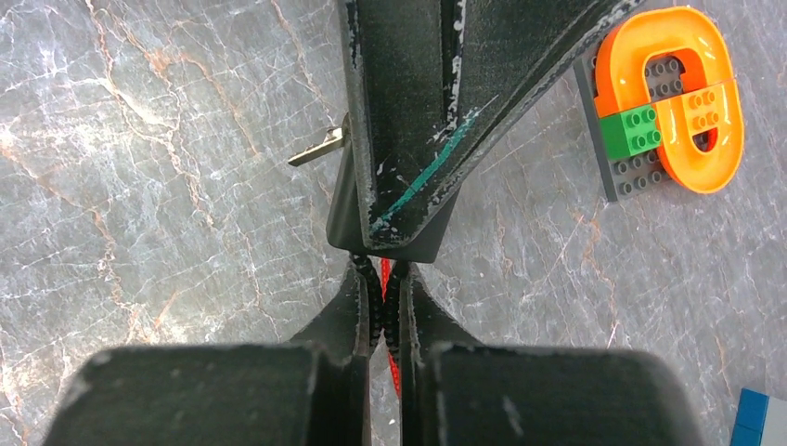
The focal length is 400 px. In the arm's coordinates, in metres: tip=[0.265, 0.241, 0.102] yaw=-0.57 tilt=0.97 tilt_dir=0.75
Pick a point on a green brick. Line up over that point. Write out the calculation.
Green brick: pixel (629, 130)
Spot straight below the gripper: (333, 258)
Offset right in the image ≈ 0.203 m
Offset up in the image ≈ 0.089 m
Image right, in the arm's axes = (cos(yaw), sin(yaw)) = (cos(-0.57), sin(-0.57)) = (0.842, -0.540)
Image up, in the arm's axes = (-sin(yaw), cos(yaw)) = (0.540, 0.842)
Move = offset right × image right + offset up × image up = 0.203 × (0.842, -0.540) + 0.089 × (0.540, 0.842) = (0.219, -0.035) m
Target = tip + move = (0.265, 0.241) + (0.219, -0.035) = (0.484, 0.206) m
Distance to move = √(0.219² + (-0.035)²) = 0.222 m
Already lined up (within 0.02 m)? 0.222 ≥ 0.02, so no
